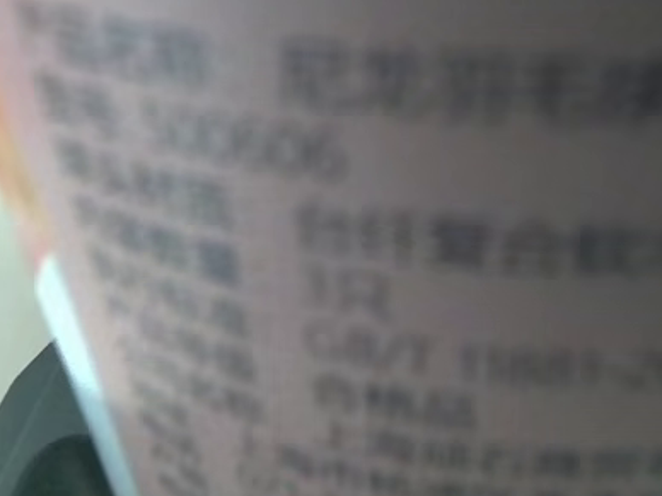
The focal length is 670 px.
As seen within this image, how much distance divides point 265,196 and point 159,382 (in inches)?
0.94

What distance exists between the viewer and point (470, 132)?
0.043 meters

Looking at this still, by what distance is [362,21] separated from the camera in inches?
1.59

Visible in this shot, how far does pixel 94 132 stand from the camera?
5.2cm

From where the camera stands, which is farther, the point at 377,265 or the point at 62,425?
the point at 62,425

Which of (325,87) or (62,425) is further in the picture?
(62,425)

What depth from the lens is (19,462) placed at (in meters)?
0.068

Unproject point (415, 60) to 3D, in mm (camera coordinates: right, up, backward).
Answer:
(5, 12, -41)

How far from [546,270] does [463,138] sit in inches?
0.47

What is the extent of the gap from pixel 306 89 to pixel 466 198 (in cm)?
1.3

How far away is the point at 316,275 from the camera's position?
0.051m

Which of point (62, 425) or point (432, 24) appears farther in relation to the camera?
point (62, 425)

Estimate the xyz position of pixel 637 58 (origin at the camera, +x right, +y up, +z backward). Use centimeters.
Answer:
(1.9, 1.1, -3.9)

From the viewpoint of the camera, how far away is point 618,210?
0.045m

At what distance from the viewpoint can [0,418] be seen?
0.233ft

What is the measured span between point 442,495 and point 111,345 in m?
0.033

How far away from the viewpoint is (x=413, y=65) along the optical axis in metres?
0.041

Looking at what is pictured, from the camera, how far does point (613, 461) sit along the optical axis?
0.183ft

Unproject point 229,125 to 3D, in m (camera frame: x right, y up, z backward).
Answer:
(-0.007, 0.009, -0.047)

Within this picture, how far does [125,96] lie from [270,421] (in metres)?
0.030

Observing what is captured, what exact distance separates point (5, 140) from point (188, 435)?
32mm
